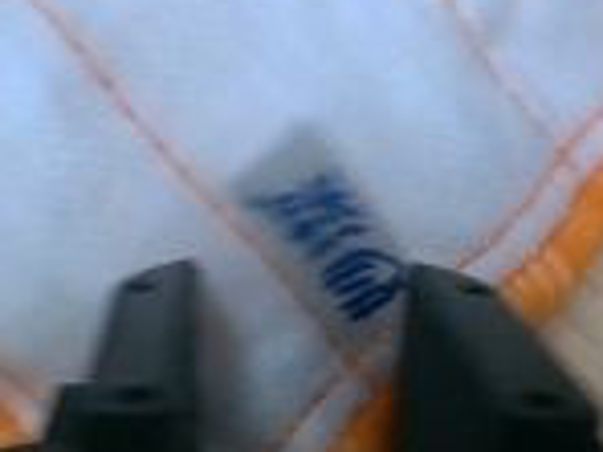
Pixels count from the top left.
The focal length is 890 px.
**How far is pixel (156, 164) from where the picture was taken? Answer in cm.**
10.8 cm.

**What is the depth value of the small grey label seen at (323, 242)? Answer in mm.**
103 mm.

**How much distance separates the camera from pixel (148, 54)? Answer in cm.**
11.0 cm.

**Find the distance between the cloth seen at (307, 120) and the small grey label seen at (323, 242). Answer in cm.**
1.8 cm.

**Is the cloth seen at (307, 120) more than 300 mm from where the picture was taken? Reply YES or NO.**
NO.

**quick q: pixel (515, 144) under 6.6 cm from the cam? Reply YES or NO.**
NO.

